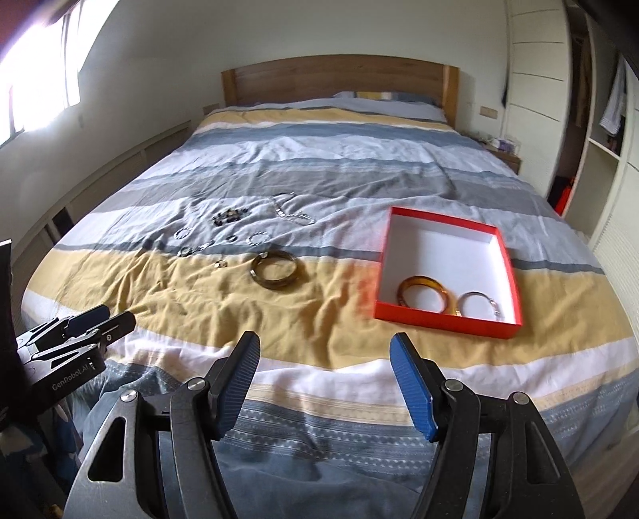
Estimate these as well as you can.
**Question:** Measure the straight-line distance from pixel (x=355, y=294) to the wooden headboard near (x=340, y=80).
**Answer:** 181.3 cm

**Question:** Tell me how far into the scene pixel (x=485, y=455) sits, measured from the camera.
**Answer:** 15.1 cm

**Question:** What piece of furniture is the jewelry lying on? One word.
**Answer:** Bed

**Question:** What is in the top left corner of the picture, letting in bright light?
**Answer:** It's a window.

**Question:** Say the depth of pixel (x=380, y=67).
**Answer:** 129.9 cm

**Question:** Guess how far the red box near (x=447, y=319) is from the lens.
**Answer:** 26.5 cm

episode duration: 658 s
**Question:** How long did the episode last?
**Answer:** 658 seconds

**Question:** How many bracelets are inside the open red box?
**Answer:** There are two bracelets in the box.

